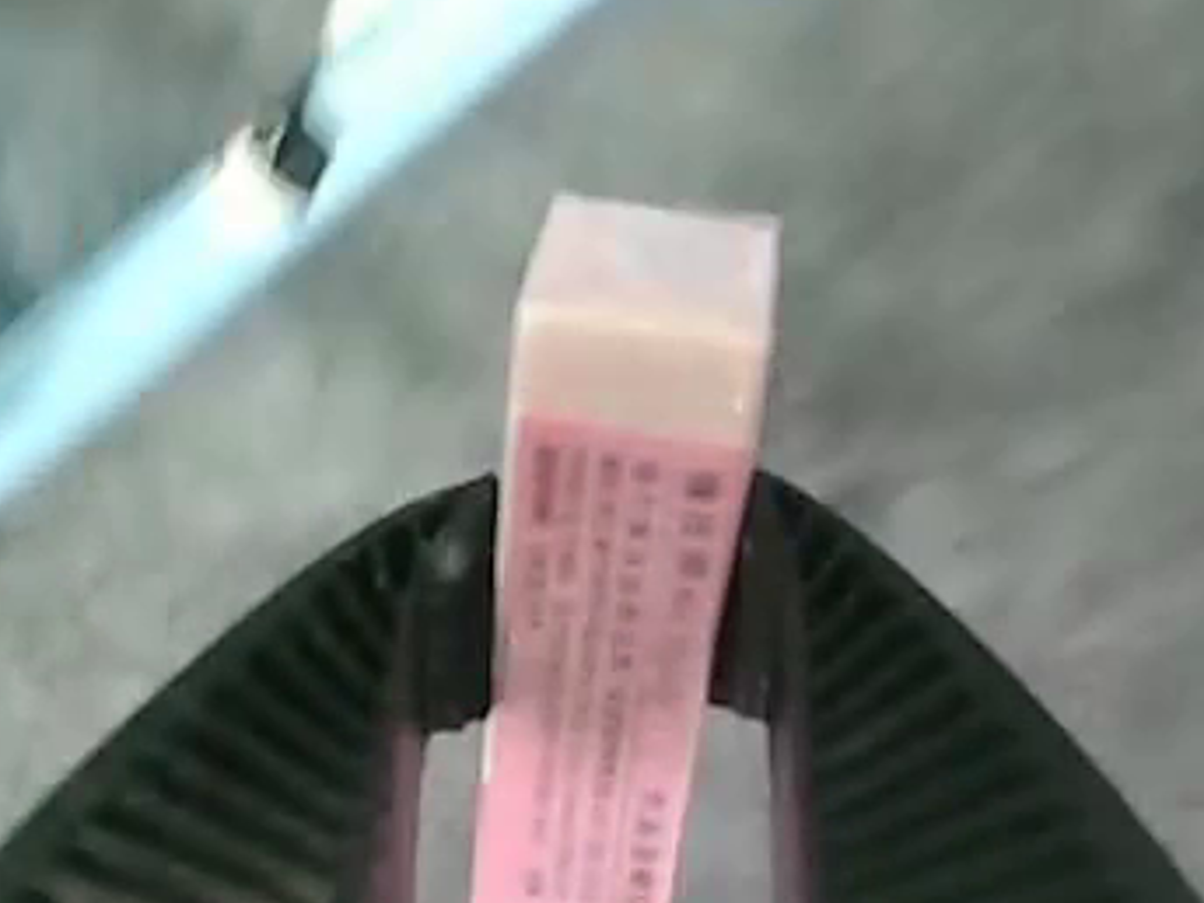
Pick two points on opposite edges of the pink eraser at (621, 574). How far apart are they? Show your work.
Actual size: about 1.7 cm
Edges: (496, 560), (726, 586)
Apparent size = sqrt((726 - 496)^2 + (586 - 560)^2) = 231 px
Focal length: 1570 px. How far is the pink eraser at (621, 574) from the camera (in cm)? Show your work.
Distance from the camera = focal length * actual size / apparent size = 1570 * 1.7 / 231 = 11.6 cm
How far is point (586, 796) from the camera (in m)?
0.130
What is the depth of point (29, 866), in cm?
8.5
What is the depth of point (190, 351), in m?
0.155
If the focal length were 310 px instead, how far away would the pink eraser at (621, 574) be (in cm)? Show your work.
Distance from the camera = focal length * actual size / apparent size = 310 * 1.7 / 231 = 2.3 cm
